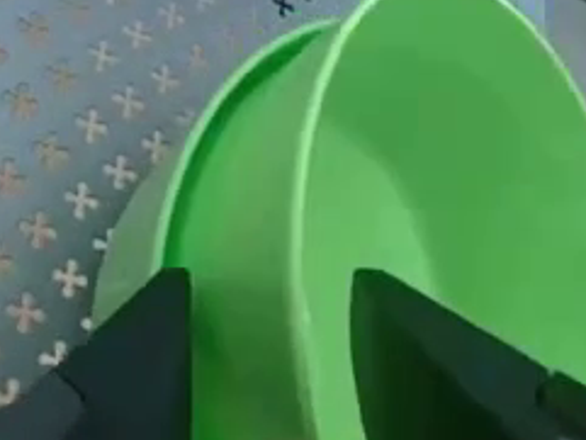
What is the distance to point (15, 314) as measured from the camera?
0.479 ft

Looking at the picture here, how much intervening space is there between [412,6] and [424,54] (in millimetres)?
18

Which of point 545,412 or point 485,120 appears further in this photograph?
point 485,120

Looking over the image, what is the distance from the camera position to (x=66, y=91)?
160mm

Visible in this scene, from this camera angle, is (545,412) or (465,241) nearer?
(545,412)

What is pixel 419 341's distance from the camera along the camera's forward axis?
0.08 m

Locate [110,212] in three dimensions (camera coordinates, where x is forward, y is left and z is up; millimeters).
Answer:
(162, 39, 2)

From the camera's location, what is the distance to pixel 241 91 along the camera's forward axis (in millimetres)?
130

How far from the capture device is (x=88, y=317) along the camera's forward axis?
0.16 meters

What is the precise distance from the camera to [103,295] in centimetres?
14.8

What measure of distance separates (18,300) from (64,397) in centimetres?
8.7

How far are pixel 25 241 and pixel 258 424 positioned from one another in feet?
0.23

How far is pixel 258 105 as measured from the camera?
0.12m

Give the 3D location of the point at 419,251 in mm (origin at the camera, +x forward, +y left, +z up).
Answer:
(194, -29, -7)

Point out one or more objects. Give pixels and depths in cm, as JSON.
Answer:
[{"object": "stacked green bowls", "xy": [429, 256], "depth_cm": 19.5}]

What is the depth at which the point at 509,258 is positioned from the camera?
19.2 cm

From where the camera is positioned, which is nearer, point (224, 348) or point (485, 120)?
point (224, 348)

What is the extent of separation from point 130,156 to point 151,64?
2.3 cm
